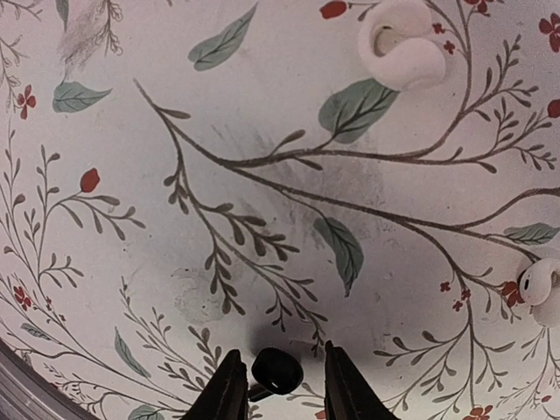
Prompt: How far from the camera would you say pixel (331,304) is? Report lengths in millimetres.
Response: 93 millimetres.

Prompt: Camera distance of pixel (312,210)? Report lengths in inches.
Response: 3.4 inches.

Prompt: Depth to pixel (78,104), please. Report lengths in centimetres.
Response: 8.9 centimetres.

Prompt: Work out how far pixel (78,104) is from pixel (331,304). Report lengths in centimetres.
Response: 11.5 centimetres.

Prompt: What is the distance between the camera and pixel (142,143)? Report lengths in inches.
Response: 3.5 inches.

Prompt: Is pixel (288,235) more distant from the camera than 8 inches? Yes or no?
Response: No.

